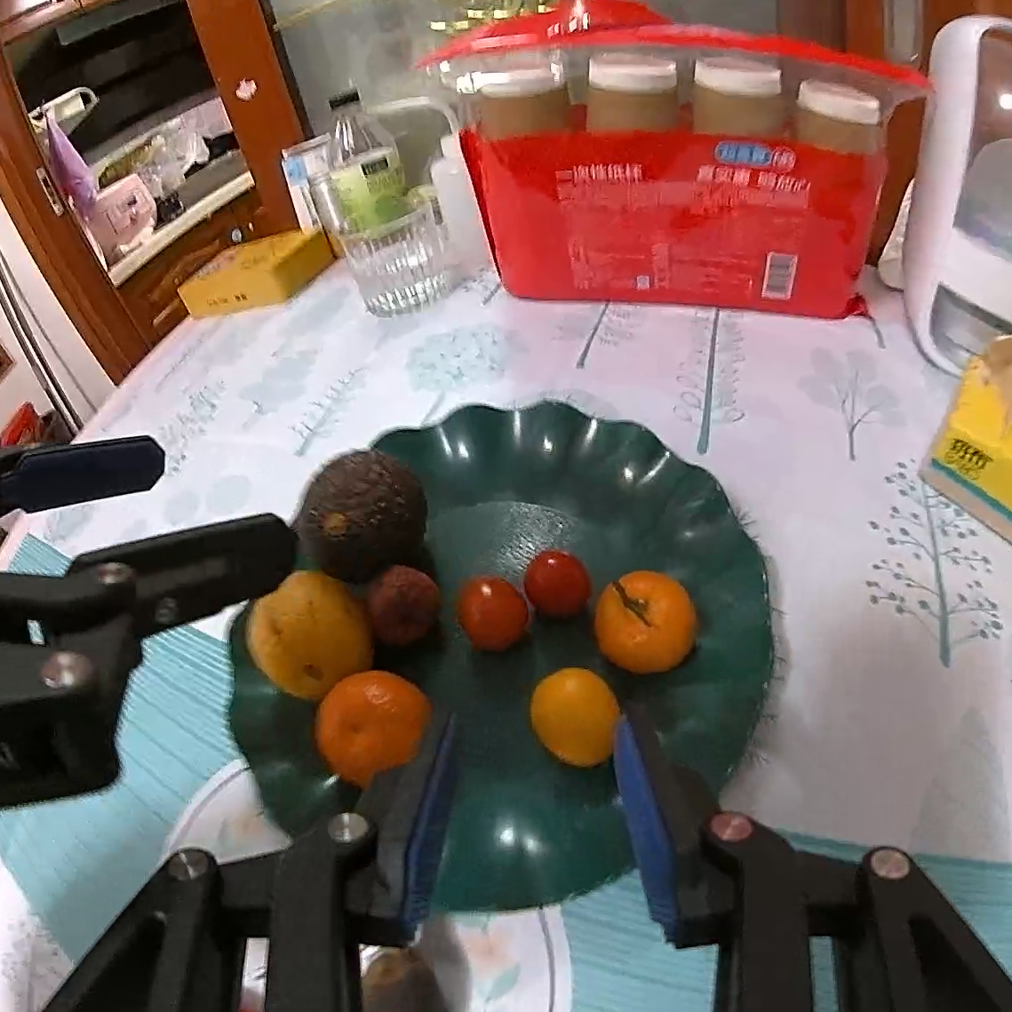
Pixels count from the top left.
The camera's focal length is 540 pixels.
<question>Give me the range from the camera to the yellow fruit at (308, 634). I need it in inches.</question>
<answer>7.7 in, roughly.</answer>
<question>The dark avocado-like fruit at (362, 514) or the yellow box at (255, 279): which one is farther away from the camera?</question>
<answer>Probably the yellow box.</answer>
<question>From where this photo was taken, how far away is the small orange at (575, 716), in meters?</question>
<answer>About 0.184 m.</answer>
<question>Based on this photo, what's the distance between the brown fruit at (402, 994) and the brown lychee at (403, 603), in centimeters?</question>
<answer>Roughly 15.2 cm.</answer>
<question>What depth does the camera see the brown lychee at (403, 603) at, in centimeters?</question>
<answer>I'd say 21.5 cm.</answer>
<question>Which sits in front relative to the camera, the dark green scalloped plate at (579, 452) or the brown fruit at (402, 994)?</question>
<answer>the brown fruit</answer>
